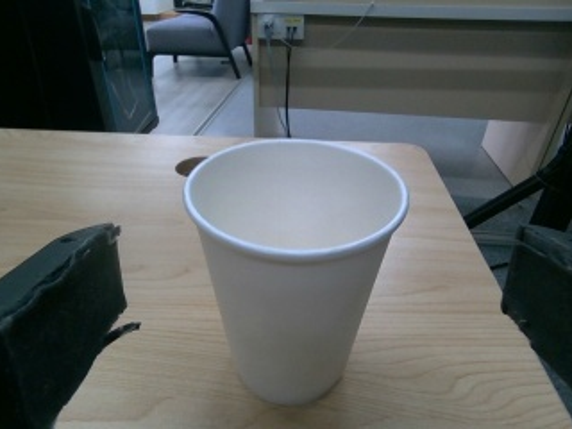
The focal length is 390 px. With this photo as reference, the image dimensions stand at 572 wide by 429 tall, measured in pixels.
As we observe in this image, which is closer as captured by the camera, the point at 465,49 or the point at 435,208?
the point at 435,208

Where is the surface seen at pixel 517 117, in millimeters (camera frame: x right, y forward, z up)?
(909, 1533, 383)

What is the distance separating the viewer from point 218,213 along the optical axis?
17.5 cm

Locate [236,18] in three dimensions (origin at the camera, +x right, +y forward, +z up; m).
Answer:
(-0.407, 3.191, 1.618)

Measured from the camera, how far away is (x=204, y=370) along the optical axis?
0.208 meters

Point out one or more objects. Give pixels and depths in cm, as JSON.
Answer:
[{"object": "single paper cup", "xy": [295, 269], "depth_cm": 12.5}]

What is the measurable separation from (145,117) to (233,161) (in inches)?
79.11

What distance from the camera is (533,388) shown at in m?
0.203

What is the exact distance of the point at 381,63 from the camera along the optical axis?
1466mm

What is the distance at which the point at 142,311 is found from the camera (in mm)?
241

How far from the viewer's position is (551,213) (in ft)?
4.392

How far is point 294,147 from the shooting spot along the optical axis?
189mm

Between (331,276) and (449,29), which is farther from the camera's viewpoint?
(449,29)

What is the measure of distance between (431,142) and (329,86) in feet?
3.028

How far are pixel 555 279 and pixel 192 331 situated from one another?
0.196 m

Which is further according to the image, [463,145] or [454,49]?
[463,145]

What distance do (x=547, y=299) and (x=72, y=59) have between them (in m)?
1.634

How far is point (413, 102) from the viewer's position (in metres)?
1.535
